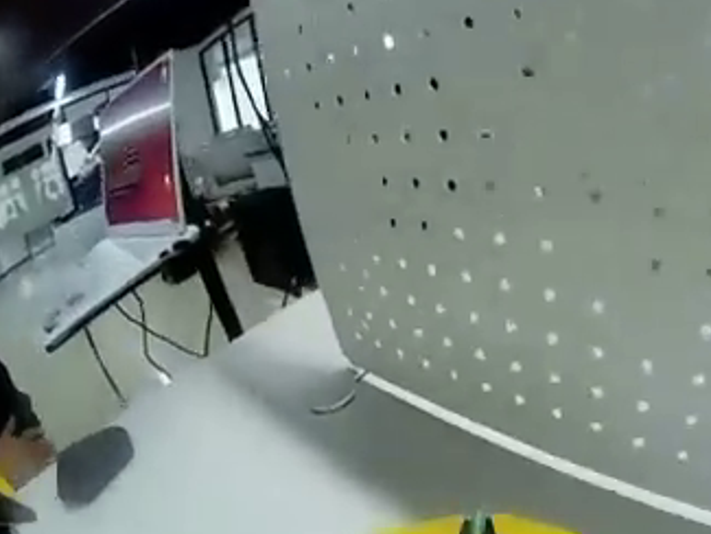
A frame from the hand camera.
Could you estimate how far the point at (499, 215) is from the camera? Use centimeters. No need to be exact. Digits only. 21
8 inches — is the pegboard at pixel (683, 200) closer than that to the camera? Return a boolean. True
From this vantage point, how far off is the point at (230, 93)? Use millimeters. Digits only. 5640
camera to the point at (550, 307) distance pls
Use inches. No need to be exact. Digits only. 8
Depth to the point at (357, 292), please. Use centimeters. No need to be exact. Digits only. 35
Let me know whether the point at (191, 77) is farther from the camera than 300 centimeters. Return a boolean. True
